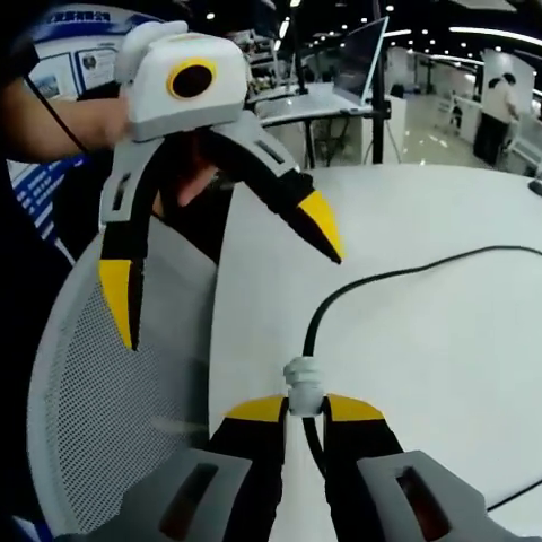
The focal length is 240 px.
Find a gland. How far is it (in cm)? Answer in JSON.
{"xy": [305, 384], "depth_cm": 11.2}
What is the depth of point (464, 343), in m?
0.228
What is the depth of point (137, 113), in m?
0.085
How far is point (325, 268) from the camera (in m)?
0.327
